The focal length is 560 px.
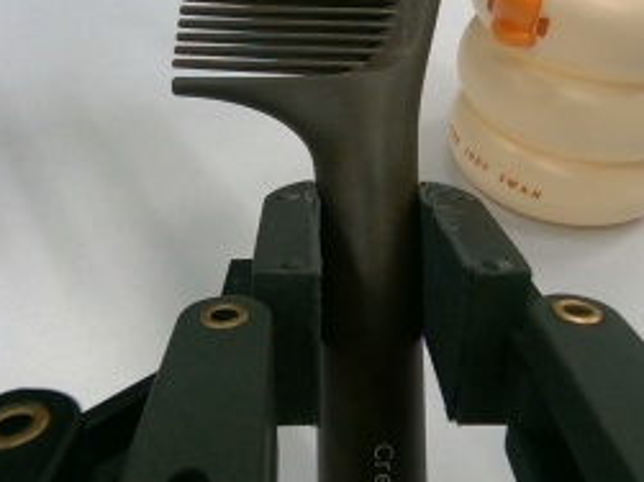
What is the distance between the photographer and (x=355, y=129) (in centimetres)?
8.9

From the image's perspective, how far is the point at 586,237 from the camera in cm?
22.5

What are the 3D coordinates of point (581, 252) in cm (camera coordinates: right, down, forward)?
(10.3, 0.5, 21.9)

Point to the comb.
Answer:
(350, 62)

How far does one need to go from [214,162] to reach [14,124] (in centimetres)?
11.7

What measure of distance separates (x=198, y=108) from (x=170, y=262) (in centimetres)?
11.0

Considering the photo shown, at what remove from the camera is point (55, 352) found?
0.637 ft

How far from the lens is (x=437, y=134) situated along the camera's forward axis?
27.5 centimetres

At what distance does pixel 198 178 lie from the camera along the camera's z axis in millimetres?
259

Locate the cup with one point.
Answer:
(606,78)

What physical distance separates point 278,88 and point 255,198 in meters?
0.159

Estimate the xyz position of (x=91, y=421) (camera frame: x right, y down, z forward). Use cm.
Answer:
(-2.8, 2.2, 6.7)

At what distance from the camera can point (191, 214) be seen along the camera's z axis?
0.241 m

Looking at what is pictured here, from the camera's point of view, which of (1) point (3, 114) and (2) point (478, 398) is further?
(1) point (3, 114)

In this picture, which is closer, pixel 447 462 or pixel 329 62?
pixel 329 62

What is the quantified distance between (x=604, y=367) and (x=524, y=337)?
0.041 feet

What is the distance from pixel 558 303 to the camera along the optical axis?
0.072m

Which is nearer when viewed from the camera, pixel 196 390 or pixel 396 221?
pixel 196 390

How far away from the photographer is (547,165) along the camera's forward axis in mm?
207
